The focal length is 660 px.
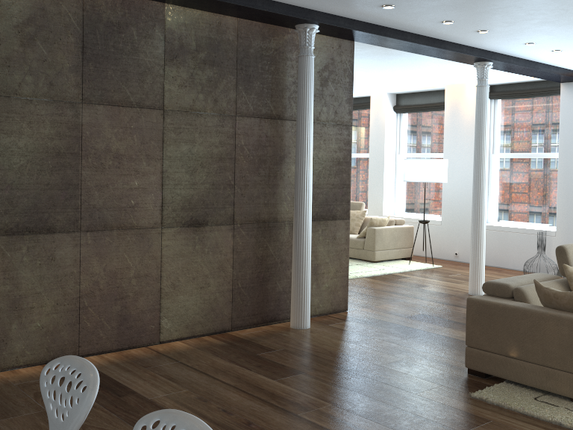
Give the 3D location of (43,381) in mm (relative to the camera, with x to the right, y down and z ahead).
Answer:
(-889, 610, 2454)

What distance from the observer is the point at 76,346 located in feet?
17.2

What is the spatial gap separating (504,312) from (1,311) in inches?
144

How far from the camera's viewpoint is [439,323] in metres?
6.73

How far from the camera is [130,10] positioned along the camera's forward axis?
17.5 ft

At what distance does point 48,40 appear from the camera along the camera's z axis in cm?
492

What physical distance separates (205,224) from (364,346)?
176cm

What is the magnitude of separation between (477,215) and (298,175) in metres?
2.99

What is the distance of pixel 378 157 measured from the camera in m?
12.6

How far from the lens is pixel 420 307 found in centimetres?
751

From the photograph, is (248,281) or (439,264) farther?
(439,264)

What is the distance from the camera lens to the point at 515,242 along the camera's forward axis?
10.5m

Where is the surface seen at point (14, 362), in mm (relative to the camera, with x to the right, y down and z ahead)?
(-2010, 1087, 4947)

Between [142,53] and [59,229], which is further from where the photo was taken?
[142,53]

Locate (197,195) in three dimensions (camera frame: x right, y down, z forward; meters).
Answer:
(-0.79, -0.17, 5.87)

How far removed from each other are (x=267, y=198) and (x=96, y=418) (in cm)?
288

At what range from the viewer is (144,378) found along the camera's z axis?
483cm

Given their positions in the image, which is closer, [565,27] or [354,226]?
[565,27]

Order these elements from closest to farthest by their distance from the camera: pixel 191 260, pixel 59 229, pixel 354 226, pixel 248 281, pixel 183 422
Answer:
pixel 183 422 → pixel 59 229 → pixel 191 260 → pixel 248 281 → pixel 354 226

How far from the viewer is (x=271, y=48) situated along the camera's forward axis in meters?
6.29

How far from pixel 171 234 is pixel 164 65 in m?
1.45

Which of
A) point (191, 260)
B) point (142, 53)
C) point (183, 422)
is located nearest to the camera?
point (183, 422)

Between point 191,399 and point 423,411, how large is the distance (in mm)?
1507
